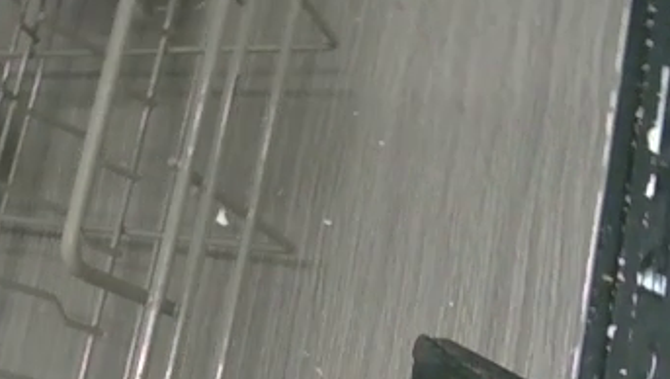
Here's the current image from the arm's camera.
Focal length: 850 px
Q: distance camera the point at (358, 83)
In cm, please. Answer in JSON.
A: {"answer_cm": 47.1}
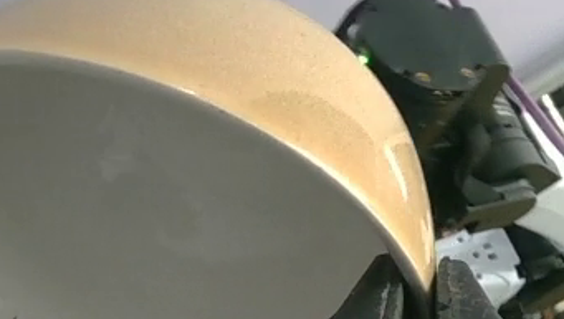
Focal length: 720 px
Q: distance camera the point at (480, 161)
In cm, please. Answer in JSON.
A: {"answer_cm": 35.8}
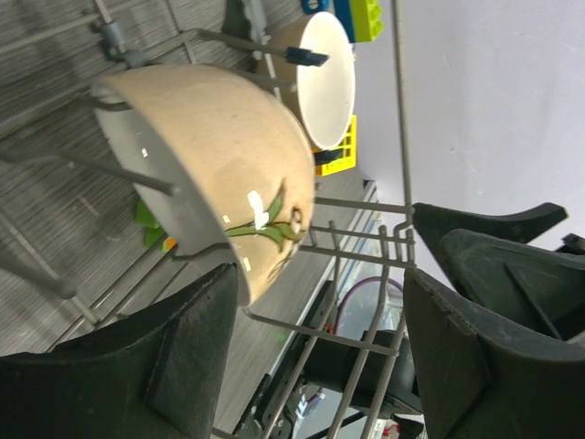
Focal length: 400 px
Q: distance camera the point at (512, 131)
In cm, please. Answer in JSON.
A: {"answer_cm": 50.2}
